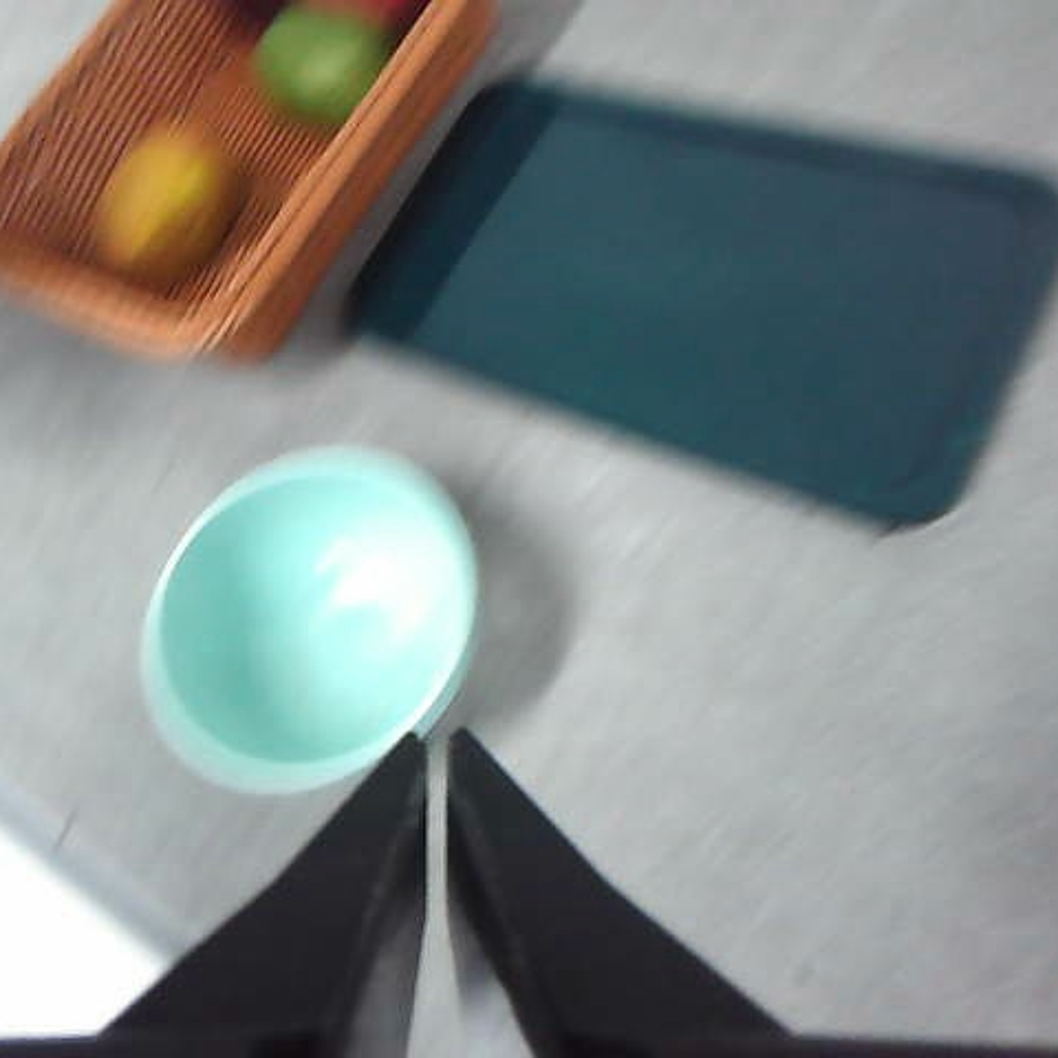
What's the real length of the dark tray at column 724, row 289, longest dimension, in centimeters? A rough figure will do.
It's about 27 cm long.
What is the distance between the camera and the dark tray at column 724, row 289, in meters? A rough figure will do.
Around 0.40 m.
